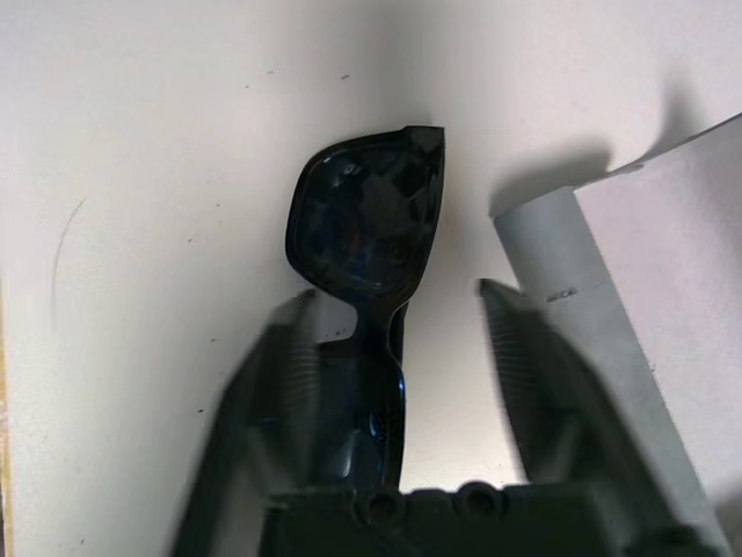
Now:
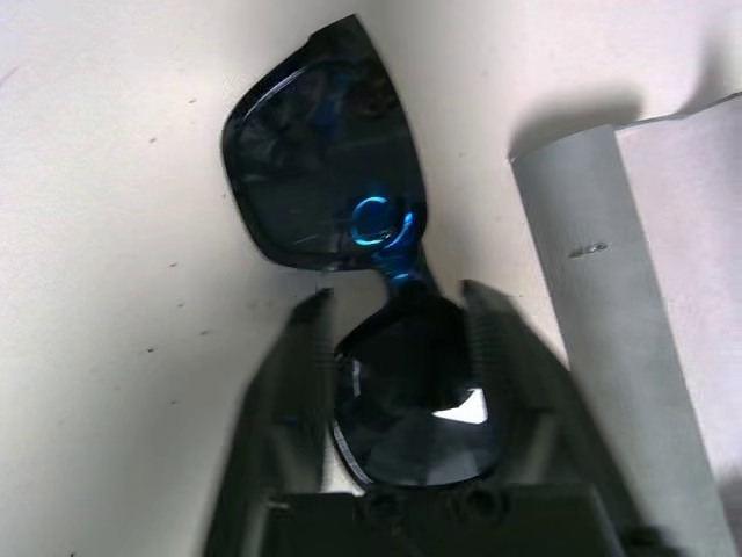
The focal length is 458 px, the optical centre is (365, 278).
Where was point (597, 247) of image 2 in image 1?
[569, 293]
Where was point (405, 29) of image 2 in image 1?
[388, 118]
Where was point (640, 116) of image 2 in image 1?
[610, 162]
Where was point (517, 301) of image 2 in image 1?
hidden
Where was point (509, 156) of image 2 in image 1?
[490, 213]
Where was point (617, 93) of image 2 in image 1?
[586, 144]
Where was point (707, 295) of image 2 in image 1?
[695, 318]
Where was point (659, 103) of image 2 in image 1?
[627, 148]
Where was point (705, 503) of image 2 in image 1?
[695, 516]
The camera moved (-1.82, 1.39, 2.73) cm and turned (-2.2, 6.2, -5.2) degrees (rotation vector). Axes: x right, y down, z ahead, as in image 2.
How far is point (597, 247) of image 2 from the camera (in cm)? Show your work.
Same point in image 1: (569, 293)
Lens distortion: small
With the camera's turn undone = (569, 293) rotated by (2.2, -6.2, 5.2) degrees = (511, 291)
Parallax in x = 511 - 597 = -86 px
Pixels from centre = 511 - 365 = 146 px
Depth = (focal length · move right - pixels from centre · move ahead) / parallax = (458 · (-1.82) - 146 · 2.73) / (-86) = (-833.56 - 398.58) / (-86) = -1232.14 / (-86) = 14.3 cm
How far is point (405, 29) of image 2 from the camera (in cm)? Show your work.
Same point in image 1: (388, 118)
Lens distortion: small
With the camera's turn undone = (388, 118) rotated by (2.2, -6.2, 5.2) degrees = (354, 99)
Parallax in y = 99 - 29 = 70 px
Pixels from centre = 99 - 278 = -179 px
Depth = (focal length · move down - pixels from centre · move ahead) / parallax = (458 · 1.39 - (-179) · 2.73) / 70 = (636.62 - (-488.67)) / 70 = 1125.29 / 70 = 16.1 cm
